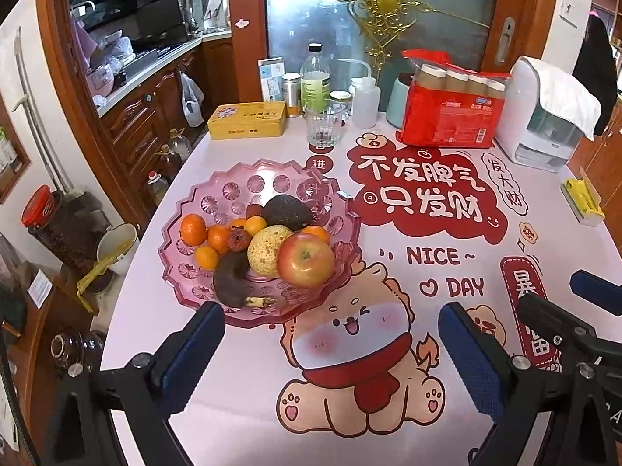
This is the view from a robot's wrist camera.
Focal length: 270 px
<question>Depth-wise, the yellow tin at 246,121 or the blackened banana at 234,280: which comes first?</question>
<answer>the blackened banana</answer>
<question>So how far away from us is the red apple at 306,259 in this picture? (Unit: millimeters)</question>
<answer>292mm</answer>
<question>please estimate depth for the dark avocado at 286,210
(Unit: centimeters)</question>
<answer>36.8cm</answer>
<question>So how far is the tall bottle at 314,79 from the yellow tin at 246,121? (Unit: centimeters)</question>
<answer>18.6cm</answer>
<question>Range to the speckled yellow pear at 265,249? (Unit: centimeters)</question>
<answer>32.5cm</answer>
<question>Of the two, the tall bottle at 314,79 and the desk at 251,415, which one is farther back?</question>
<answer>the tall bottle</answer>
